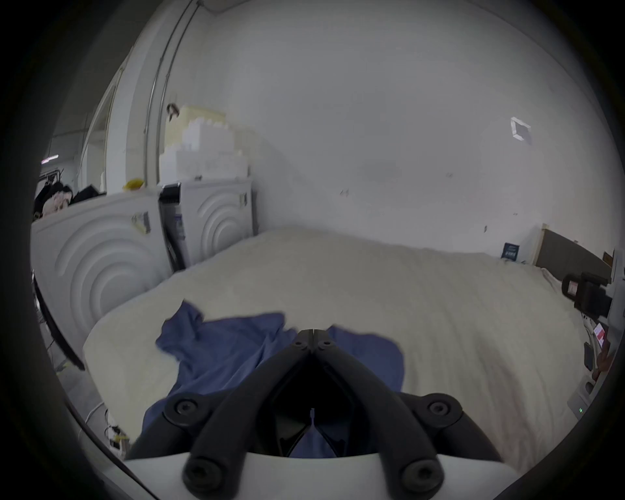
3D dist the spot at pixel (441, 154) to the spot at pixel (273, 206): 45.1 inches
3D dist the spot at pixel (261, 232) to the spot at pixel (279, 246): 21.7 inches
3D dist the spot at pixel (193, 164) to the spot at pixel (257, 334): 31.4 inches
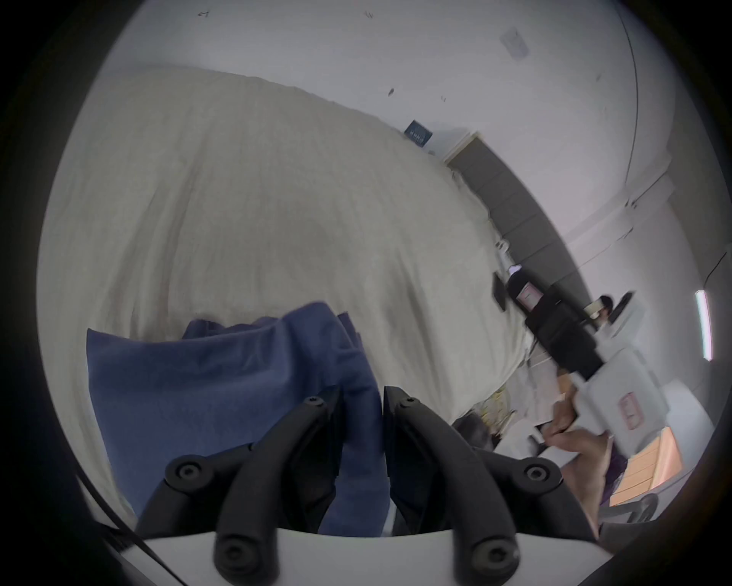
3D dist the spot at pixel (508, 360) to the spot at pixel (463, 329): 9.6 inches
3D dist the spot at pixel (211, 348) to the spot at pixel (267, 302): 3.1 inches
3D dist the spot at pixel (438, 137) to the spot at pixel (267, 132): 47.2 inches
